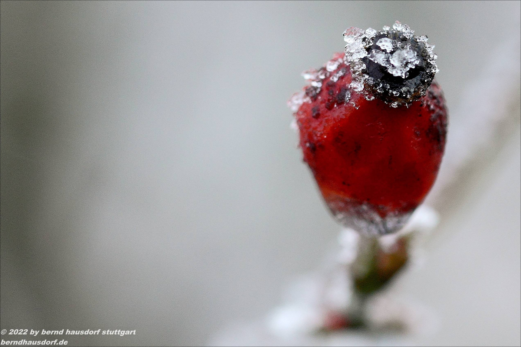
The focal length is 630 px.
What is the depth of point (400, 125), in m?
0.048
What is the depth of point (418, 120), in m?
0.049
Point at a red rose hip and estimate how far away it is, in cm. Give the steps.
Pixel: (374, 128)
Opposite edges: (367, 232), (384, 28)
Size in the image = √((384 − 367)² + (232 − 28)²) = 205 px
Actual size ≈ 1.6 cm
Depth = focal length × actual size / size in the image = 630 × 1.6 / 205 = 4.9 cm
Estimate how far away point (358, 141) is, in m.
0.049
